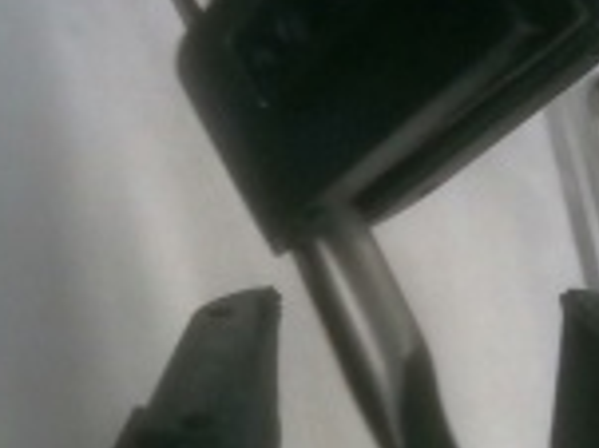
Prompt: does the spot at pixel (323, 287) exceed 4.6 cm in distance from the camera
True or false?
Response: true

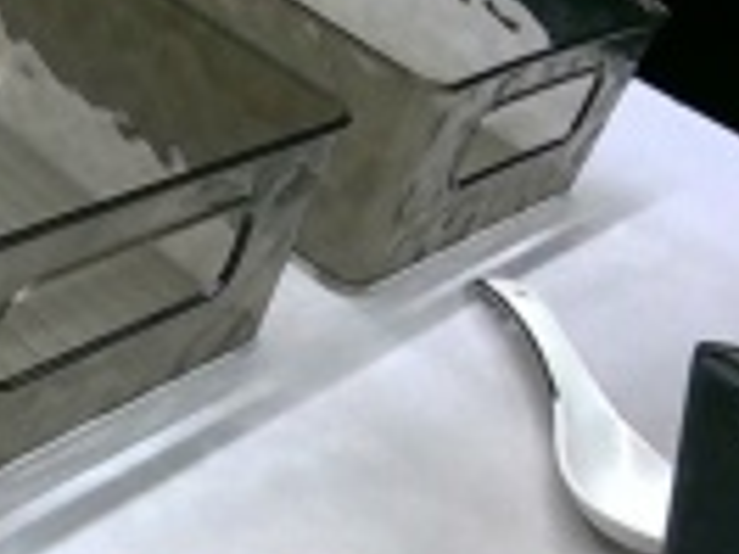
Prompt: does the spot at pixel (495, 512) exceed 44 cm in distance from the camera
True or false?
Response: false

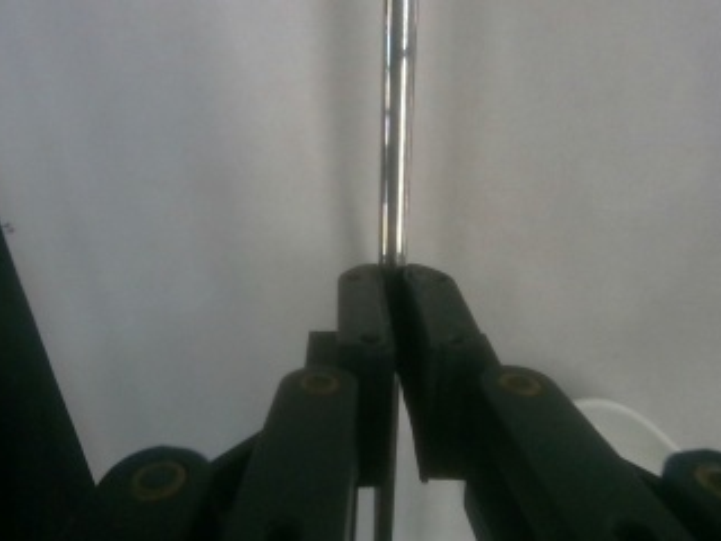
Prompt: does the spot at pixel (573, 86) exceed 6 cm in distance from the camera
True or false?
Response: true

